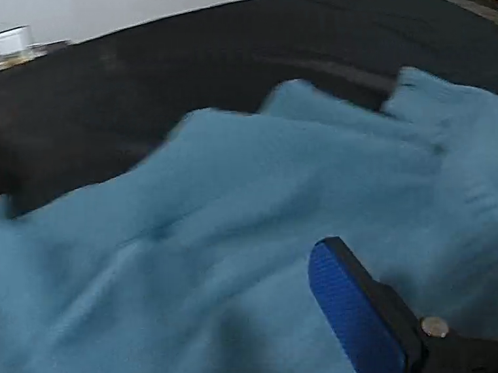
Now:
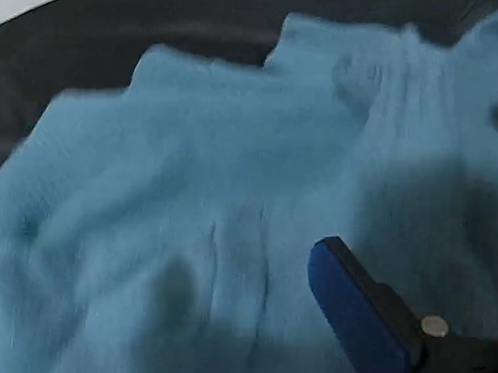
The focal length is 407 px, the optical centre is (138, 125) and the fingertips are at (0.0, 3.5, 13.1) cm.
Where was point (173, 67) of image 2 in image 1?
[307, 101]
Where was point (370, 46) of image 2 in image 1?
[475, 104]
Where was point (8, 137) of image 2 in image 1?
[139, 140]
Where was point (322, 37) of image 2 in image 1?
[436, 91]
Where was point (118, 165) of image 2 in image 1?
[255, 184]
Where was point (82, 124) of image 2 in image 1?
[221, 139]
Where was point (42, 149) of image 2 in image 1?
[179, 157]
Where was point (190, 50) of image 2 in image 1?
[320, 86]
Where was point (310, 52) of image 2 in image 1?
[428, 106]
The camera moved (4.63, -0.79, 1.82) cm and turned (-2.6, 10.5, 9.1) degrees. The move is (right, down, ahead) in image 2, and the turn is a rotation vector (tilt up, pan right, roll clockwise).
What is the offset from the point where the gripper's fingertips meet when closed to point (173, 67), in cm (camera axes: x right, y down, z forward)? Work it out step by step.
Same point in image 1: (307, 101)
Lens distortion: too large to triangulate
Estimated depth: about 32.3 cm
Right of the camera = (x - centre x) * depth / focal length = (173 - 138) * 32.3 / 407 = 2.8 cm
Down from the camera = (y - centre y) * depth / focal length = (67 - 125) * 32.3 / 407 = -4.6 cm
From the fingertips = (right, down, depth) - fingertips = (2.8, -4.6, 32.3) - (0.0, 3.5, 13.1) = (2.8, -8.1, 19.2) cm
Between the fingers? no
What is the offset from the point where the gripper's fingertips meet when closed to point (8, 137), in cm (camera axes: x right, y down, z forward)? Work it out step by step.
Same point in image 1: (139, 140)
Lens distortion: too large to triangulate
Estimated depth: about 32.6 cm
Right of the camera: about -10.8 cm
Down from the camera: about 1.0 cm
From the fingertips = (right, down, depth) - fingertips = (-10.8, 1.0, 32.6) - (0.0, 3.5, 13.1) = (-10.8, -2.5, 19.5) cm
Between the fingers? no
